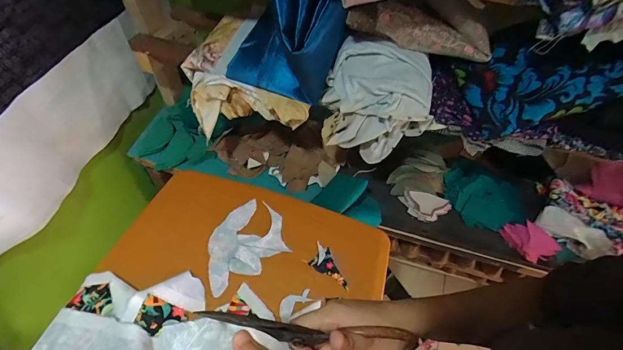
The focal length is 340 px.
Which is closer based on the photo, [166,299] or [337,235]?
[166,299]

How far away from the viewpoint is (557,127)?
565mm

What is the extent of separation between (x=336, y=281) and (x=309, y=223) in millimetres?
119

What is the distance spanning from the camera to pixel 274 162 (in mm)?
871

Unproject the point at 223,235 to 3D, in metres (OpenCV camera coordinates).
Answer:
(-0.165, 0.114, 0.637)

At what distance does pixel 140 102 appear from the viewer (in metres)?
0.941

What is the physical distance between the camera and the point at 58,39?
26.22 inches

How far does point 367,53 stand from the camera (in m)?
0.584

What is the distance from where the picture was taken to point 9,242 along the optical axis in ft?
2.155

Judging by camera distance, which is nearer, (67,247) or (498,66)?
(498,66)

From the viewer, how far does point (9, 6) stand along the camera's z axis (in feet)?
1.866

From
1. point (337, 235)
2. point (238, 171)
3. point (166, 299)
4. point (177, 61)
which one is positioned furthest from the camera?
point (238, 171)

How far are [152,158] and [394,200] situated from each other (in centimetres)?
61.2

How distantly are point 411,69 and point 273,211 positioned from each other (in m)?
0.361

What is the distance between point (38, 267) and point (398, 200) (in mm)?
818

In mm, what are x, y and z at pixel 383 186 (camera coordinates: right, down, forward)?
(177, 27, 833)

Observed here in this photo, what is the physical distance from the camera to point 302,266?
60.3cm

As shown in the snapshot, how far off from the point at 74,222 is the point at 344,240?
63.1 cm

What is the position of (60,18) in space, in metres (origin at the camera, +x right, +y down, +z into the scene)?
(-0.489, -0.305, 0.663)

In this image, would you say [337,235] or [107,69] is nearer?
[337,235]

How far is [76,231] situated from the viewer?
2.610 feet

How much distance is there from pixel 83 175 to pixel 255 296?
540 mm

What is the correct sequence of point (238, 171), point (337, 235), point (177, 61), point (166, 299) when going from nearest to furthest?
1. point (166, 299)
2. point (337, 235)
3. point (177, 61)
4. point (238, 171)
